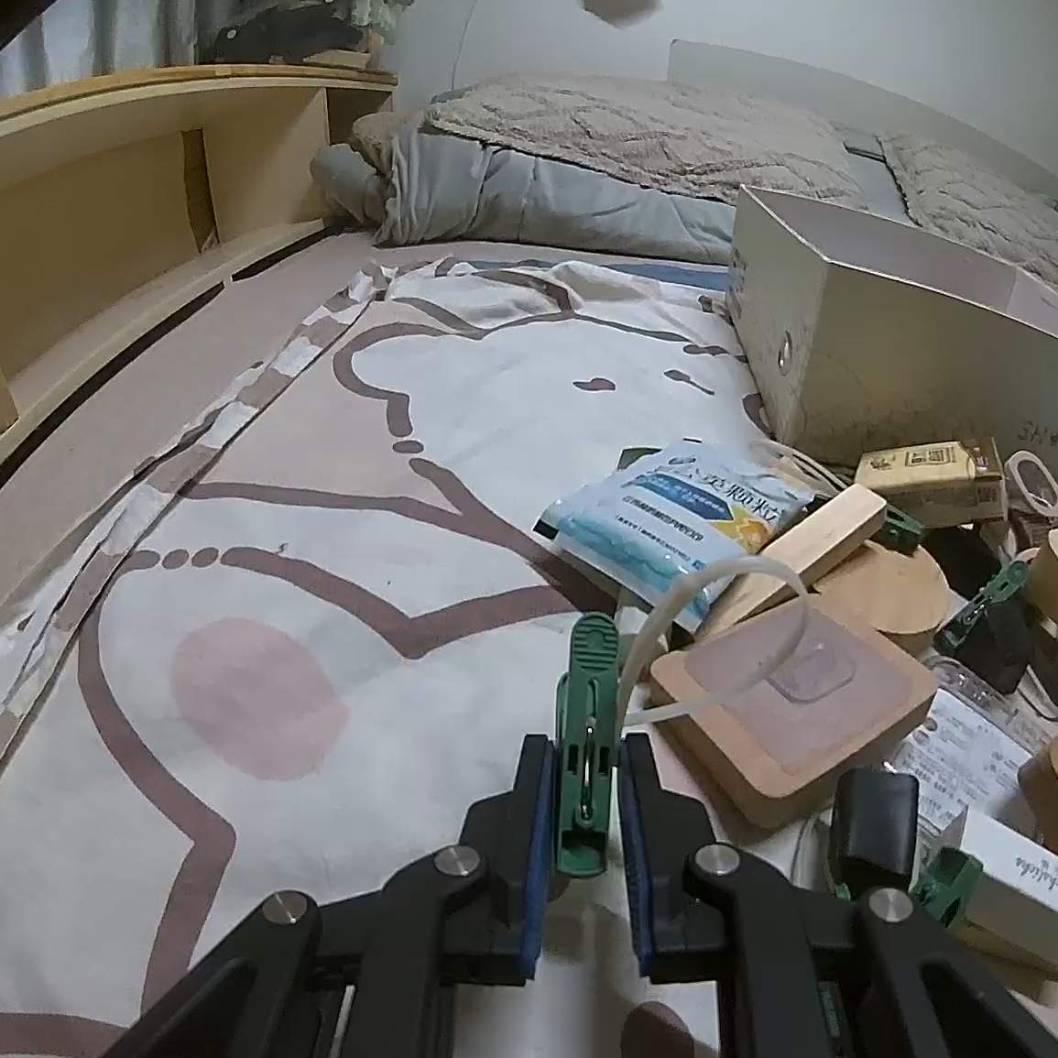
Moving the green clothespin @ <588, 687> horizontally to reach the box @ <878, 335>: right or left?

right

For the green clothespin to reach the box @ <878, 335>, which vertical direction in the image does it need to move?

up

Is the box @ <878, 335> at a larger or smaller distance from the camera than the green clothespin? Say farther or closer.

farther

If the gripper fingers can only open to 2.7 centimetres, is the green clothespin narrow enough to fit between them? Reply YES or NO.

YES

